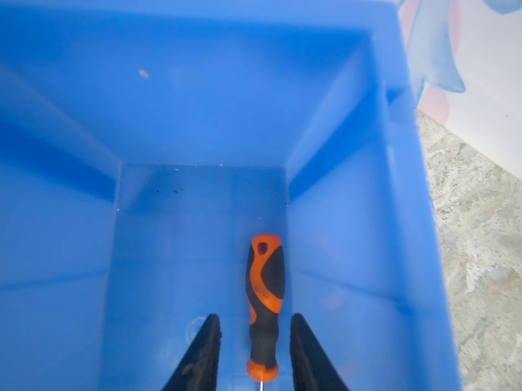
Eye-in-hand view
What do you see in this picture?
I see the inside of a blue plastic bin holding a tool with an orange and black handle, with two dark gripper fingers at the bottom edge and a mottled stone-like surface and a pale printed item outside the bin on the right.
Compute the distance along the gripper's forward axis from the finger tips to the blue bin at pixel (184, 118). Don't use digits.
Six centimetres
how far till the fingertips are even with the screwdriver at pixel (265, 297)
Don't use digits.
Three centimetres
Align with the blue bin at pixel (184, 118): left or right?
Left
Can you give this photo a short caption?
An orange and black screwdriver lies at the bottom of a blue bin.
